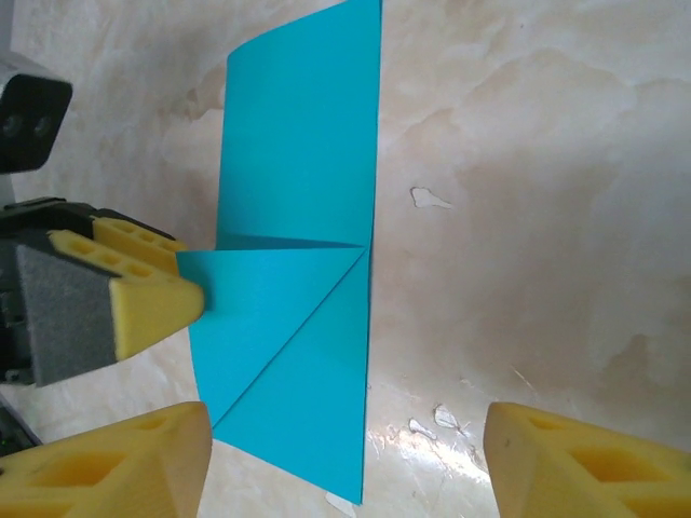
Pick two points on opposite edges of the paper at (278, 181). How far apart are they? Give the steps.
True size ≈ 20.1 cm
Edges: (266, 461), (285, 26)
Apparent size = √((285 - 266)² + (461 - 26)²) = 435 px
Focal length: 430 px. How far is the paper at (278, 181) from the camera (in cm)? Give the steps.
Distance from the camera = focal length × true size / apparent size = 430 × 20.1 / 435 = 19.9 cm
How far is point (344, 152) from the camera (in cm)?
17.1
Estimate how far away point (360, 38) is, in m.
0.170
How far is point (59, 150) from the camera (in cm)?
40.3
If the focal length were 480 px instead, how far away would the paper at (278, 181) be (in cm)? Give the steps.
Distance from the camera = focal length × true size / apparent size = 480 × 20.1 / 435 = 22.2 cm
